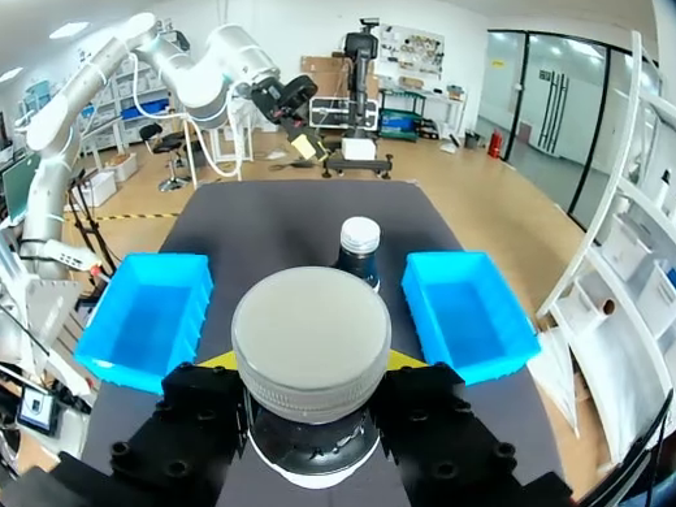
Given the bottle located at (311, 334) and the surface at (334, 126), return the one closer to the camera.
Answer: The bottle located at (311, 334)
